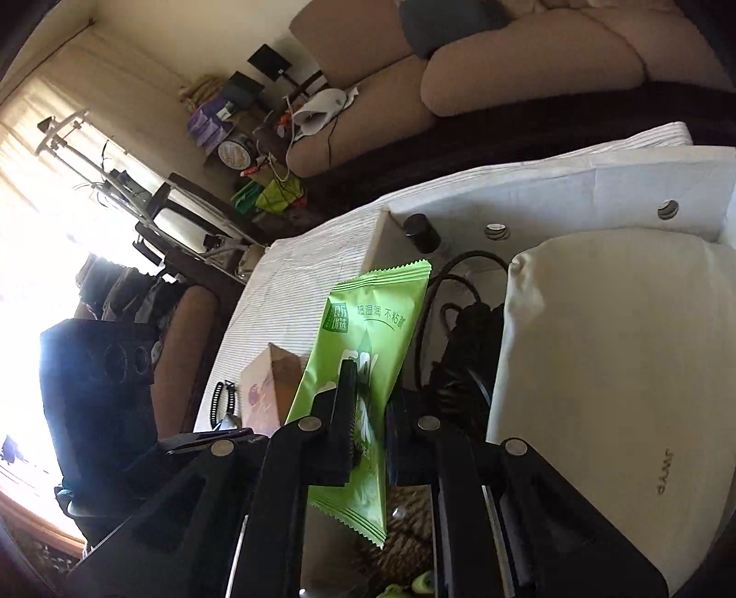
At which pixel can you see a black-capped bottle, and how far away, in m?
(421, 232), 0.191 m

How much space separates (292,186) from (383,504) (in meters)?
1.357

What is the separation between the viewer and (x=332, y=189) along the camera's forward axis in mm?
1048

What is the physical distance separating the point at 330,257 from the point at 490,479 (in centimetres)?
40.2

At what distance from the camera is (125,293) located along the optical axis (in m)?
0.881

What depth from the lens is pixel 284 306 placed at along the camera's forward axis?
1.518 feet

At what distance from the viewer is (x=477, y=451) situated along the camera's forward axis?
6.9 cm

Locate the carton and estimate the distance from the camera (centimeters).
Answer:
(272, 391), 29.8 centimeters

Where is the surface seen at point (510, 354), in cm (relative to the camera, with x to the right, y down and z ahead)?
(7.1, 2.8, 12.4)

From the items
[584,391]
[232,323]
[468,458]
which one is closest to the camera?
[468,458]

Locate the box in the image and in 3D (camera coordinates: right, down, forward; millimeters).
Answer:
[552, 193], at (120, -66, 146)

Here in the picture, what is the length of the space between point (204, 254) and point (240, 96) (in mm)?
986

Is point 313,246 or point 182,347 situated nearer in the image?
point 313,246

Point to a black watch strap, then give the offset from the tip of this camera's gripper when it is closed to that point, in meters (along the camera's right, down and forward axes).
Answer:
(215, 406), offset (-0.290, 0.176, 0.334)

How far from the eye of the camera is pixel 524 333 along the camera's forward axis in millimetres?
125

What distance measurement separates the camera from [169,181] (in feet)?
3.390

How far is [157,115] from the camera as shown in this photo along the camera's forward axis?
3.894 feet

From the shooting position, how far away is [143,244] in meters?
1.208

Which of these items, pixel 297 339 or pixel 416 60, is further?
pixel 416 60

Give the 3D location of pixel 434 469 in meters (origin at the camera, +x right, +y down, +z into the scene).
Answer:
(0.018, 0.045, 0.063)

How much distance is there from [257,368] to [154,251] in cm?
145.1

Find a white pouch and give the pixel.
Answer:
(612, 377)
